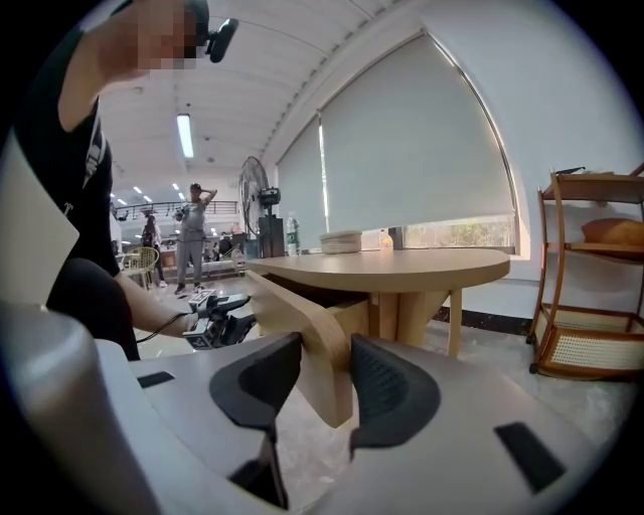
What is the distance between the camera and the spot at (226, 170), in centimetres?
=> 364.5 cm
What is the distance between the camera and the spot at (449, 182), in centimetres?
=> 87.5 cm
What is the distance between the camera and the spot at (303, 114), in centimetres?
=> 204.5 cm
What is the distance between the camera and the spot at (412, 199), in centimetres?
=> 112.6 cm
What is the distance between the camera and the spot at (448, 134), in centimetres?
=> 78.6 cm
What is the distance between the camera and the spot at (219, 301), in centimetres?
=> 31.4 cm
